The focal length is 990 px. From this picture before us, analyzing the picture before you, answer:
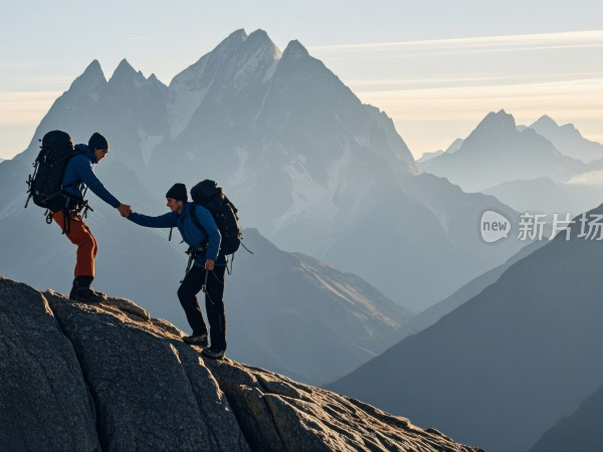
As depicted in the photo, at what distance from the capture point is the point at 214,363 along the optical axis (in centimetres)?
2645

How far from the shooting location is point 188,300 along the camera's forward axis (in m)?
26.5

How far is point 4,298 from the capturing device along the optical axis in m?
23.9

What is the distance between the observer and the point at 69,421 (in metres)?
22.2

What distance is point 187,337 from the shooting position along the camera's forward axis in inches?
1070

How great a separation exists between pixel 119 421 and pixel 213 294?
4.74m

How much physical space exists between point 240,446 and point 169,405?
79.5 inches

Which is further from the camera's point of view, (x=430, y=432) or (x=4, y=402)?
(x=430, y=432)

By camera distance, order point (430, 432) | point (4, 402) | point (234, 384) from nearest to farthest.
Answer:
point (4, 402) → point (234, 384) → point (430, 432)

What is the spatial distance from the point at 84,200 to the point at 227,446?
25.9 feet

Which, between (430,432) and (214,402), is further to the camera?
(430,432)

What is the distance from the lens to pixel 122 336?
2478 cm

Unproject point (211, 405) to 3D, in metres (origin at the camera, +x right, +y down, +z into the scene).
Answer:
(-2.21, 4.40, 24.31)

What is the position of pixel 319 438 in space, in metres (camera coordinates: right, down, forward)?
(0.43, 5.17, 24.08)

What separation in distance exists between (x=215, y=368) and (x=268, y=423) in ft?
8.07

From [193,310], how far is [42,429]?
20.1 ft

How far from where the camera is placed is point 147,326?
26.8 m

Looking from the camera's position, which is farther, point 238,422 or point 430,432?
point 430,432

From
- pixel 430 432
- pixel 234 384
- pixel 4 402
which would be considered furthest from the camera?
pixel 430 432

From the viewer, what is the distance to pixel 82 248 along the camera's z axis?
26.7 meters

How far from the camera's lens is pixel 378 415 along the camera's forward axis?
32.0 m

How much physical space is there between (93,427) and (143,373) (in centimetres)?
193

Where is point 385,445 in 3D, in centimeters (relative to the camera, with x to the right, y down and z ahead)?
(230, 603, 2720)
